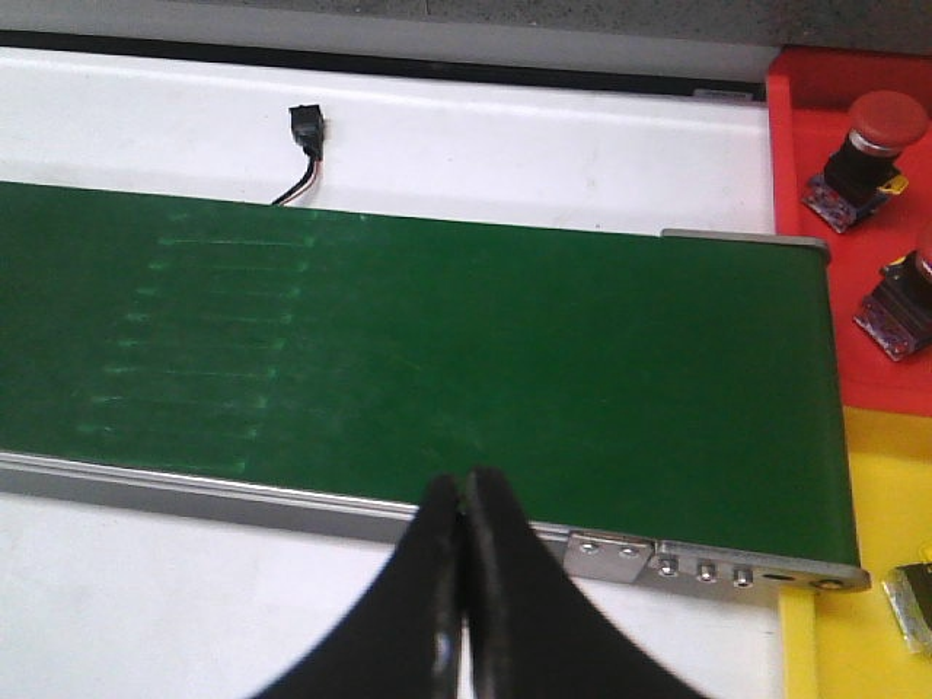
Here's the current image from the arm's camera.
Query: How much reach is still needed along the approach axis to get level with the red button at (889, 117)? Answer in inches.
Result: In the pointing direction, the distance still to close between the jaws and the red button at (889, 117) is 11.2 in.
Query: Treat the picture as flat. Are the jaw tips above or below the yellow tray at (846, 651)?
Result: In the picture, the jaw tips are above the yellow tray at (846, 651).
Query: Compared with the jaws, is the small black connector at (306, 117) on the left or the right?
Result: From the hand's current position, the small black connector at (306, 117) is to the left.
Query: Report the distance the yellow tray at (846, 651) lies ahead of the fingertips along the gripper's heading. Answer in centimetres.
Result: The forward distance from the fingertips along the tool axis to the yellow tray at (846, 651) is 15.1 cm.
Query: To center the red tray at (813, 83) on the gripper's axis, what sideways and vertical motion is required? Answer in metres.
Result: The alignment correction needed for the red tray at (813, 83) in the gripper's own frame is 0.216 m to the right and 0.058 m up.
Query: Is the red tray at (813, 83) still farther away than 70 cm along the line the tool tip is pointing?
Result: No
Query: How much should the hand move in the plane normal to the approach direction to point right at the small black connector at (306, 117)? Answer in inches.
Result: Aligning the claw with the small black connector at (306, 117) in the tool frame takes 4.3 in to the left and 1.5 in up.
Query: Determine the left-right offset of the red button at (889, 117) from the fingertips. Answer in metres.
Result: To line the gripper up with the red button at (889, 117), it needs to move 0.212 m to the right.
